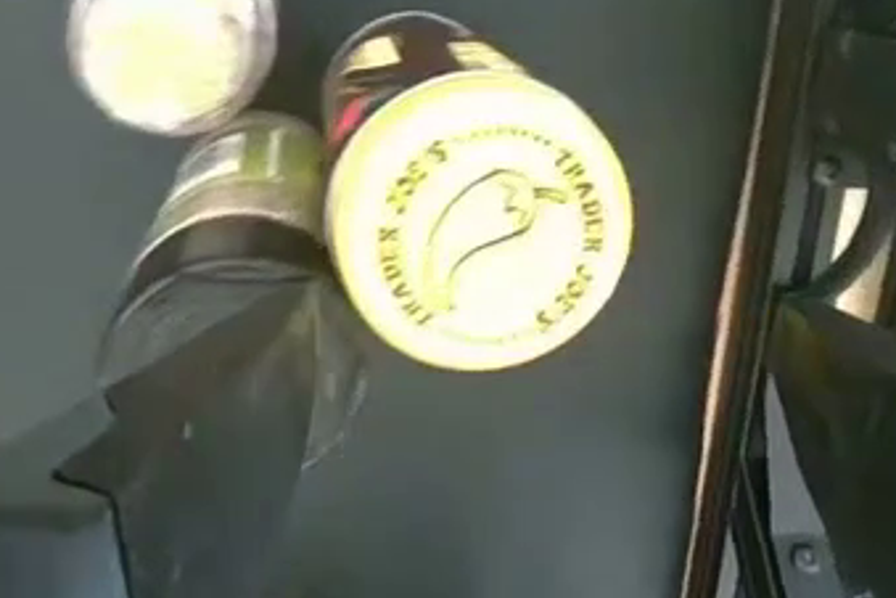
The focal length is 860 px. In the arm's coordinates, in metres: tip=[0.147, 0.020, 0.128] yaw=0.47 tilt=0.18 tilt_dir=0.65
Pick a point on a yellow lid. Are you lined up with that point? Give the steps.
Yellow lid: at (479, 213)
Spot straight below the gripper: (509, 234)
Gap right in the picture: about -0.005 m
Gap up in the picture: about 0.004 m
Picture right, in the arm's axes = (cos(yaw), sin(yaw)) = (cos(0.47), sin(0.47)) = (0.892, 0.453)
Picture up, in the arm's axes = (-sin(yaw), cos(yaw)) = (-0.453, 0.892)
Move = gap right * picture right + gap up * picture up = -0.005 * (0.892, 0.453) + 0.004 * (-0.453, 0.892) = (-0.006, 0.001) m
New position = tip + move = (0.147, 0.020) + (-0.006, 0.001) = (0.141, 0.021) m
Distance to move = sqrt((-0.006)^2 + 0.001^2) = 0.006 m
Lined up (within 0.02 m)? 0.006 < 0.02, so yes
